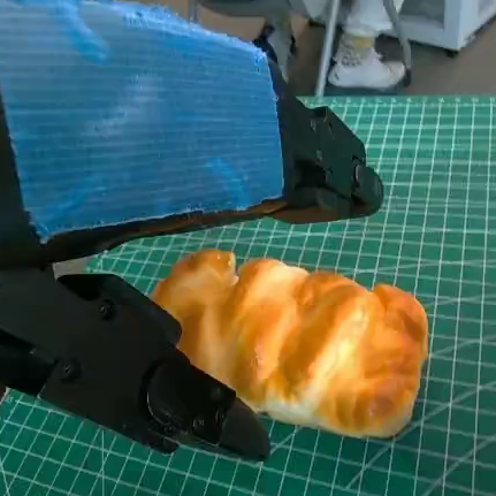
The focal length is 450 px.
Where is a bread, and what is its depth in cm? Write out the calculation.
Location: (315, 349)
Endpoints: (269, 413), (302, 268)
Span in pixels = sqrt((302 - 269)**2 + (413 - 268)**2) = 149 px
Real span ~ 5.3 cm
Distance from the camera = focal length * real span / span in pixels = 450 * 5.3 / 149 = 16.0 cm
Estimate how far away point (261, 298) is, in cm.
15.7
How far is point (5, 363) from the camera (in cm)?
7.3
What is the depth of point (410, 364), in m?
0.154
